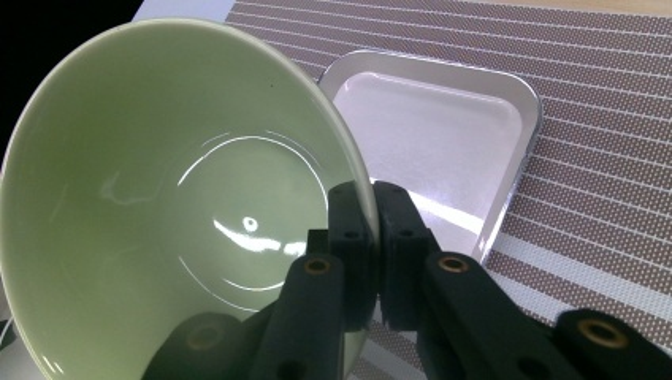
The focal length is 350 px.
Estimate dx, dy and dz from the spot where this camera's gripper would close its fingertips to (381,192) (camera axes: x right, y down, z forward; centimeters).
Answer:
(0.5, -0.5, -0.7)

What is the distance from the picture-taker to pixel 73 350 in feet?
0.463

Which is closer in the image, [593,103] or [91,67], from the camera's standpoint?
[91,67]

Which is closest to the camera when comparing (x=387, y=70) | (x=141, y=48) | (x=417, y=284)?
(x=417, y=284)

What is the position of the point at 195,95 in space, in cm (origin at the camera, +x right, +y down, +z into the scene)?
(-6.0, -4.0, 14.8)

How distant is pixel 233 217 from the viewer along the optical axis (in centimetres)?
18.1

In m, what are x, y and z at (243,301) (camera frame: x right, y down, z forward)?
(-0.048, 0.060, 0.181)

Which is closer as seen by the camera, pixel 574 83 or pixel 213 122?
pixel 213 122

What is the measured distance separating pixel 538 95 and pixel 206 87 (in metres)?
0.177

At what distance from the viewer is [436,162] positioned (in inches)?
8.82

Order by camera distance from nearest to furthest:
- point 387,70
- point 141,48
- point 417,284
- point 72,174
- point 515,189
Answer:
point 417,284, point 141,48, point 72,174, point 515,189, point 387,70

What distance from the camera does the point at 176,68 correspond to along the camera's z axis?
0.126 metres

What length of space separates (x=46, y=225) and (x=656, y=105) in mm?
310

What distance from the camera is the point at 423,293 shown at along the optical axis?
0.075m

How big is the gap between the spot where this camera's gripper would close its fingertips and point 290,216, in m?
0.070

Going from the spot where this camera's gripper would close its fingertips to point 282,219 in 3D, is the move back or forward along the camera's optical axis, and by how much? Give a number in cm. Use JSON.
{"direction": "forward", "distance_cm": 6.3}

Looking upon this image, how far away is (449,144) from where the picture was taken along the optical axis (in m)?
0.224

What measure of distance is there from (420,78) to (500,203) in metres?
0.104

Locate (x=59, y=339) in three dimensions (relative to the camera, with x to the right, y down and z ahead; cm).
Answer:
(-11.2, 6.1, 13.9)

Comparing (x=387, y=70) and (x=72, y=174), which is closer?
(x=72, y=174)

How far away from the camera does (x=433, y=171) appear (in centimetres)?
22.3

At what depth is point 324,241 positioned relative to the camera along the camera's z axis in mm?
90

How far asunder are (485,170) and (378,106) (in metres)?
0.089

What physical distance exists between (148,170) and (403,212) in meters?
0.141

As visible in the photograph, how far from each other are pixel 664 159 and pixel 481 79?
0.104 m

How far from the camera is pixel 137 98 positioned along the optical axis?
14.3cm

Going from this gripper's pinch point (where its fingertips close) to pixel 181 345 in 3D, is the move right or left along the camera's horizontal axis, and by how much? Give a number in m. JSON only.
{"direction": "left", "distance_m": 0.033}
